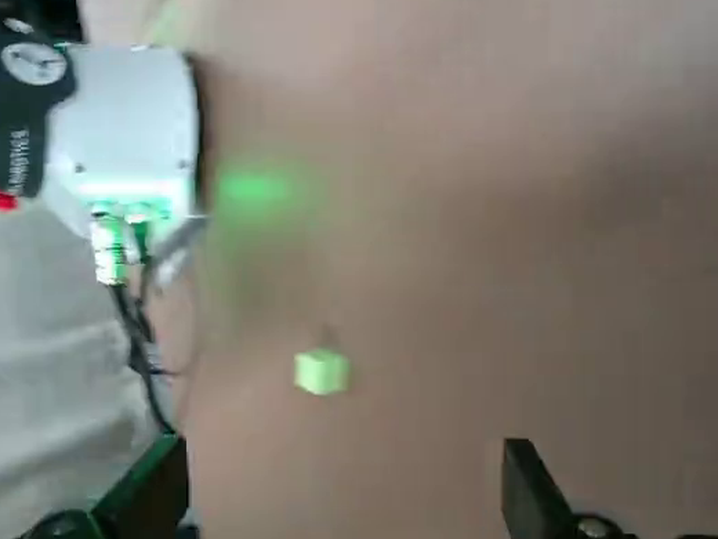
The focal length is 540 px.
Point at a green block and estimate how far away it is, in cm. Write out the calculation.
Pixel: (321, 368)
Endpoints: (321, 348), (321, 394)
Size in the image = 394 - 348 = 46 px
Actual size ≈ 2.7 cm
Depth = focal length · actual size / size in the image = 540 · 2.7 / 46 = 31.7 cm
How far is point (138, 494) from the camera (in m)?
0.113
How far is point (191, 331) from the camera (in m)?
0.488
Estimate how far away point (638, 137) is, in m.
0.184
